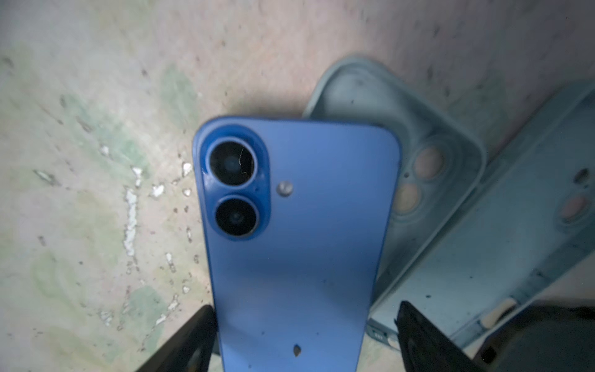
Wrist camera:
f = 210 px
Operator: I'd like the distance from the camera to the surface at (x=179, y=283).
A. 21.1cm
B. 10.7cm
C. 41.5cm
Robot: B.
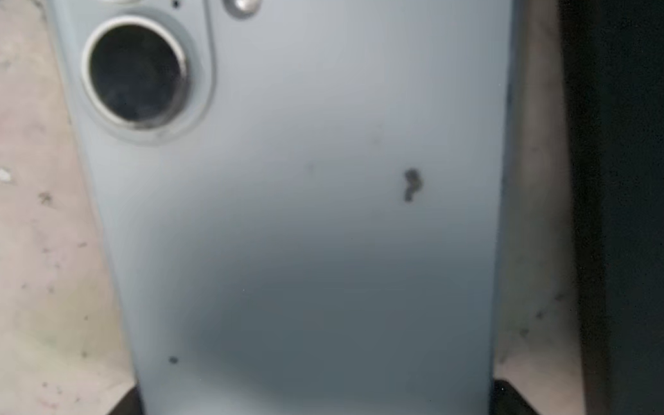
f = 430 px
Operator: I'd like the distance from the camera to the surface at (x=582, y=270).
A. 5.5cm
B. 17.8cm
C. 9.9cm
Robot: C.
